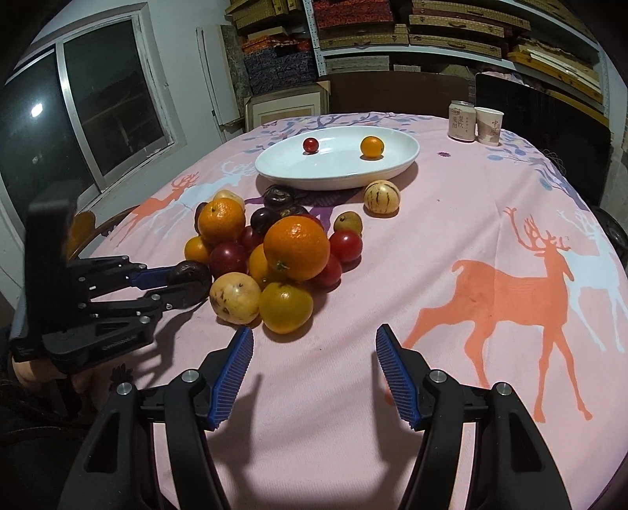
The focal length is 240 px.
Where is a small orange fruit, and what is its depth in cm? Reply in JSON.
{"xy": [221, 222], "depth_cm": 20.2}
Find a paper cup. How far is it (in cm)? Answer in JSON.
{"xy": [489, 119], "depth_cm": 34.5}
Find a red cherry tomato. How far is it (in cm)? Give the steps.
Position in the image: (345, 243)
Endpoints: (344, 230), (348, 262)
Span in the image = √((348 - 344)² + (262 - 230)²) = 32 px
Physical span ≈ 2.7 cm
Depth = focal length × physical span / span in the image = 240 × 2.7 / 32 = 20.2 cm
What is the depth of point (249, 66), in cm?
128.9
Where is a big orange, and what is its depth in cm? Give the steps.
Position in the image: (295, 243)
Endpoints: (267, 232), (327, 262)
Span in the image = √((327 - 267)² + (262 - 232)²) = 67 px
Physical span ≈ 4.3 cm
Depth = focal length × physical span / span in the image = 240 × 4.3 / 67 = 15.4 cm
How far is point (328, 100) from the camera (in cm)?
121.9
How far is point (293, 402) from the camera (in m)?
0.129
